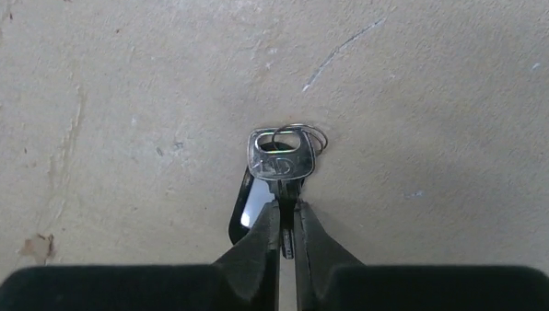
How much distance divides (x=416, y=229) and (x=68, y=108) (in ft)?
0.466

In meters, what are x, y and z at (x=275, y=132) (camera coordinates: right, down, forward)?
(0.001, -0.009, 0.146)

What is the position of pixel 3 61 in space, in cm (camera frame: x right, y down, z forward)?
(-10.5, -3.7, 15.7)

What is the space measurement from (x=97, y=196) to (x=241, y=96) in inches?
2.95

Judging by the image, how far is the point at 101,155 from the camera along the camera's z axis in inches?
6.38

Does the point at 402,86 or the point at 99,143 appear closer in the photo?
the point at 402,86

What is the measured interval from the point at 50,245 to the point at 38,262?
12mm

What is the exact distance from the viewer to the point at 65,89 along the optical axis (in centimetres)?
15.7

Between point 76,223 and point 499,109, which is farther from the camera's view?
point 76,223

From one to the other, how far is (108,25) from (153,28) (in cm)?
1.7

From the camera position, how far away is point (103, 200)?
0.168m

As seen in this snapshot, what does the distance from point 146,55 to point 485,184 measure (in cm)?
13.2

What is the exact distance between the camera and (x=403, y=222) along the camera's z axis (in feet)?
0.490

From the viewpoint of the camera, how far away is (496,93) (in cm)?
13.1

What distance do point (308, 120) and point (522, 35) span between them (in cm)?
7.7

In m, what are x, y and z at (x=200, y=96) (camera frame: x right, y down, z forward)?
(-0.027, -0.022, 0.148)

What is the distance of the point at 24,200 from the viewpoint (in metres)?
0.174

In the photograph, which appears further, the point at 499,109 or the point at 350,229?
the point at 350,229

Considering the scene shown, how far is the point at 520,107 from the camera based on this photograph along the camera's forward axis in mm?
131

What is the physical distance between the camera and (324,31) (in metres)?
0.135

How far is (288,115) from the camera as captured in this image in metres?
0.145
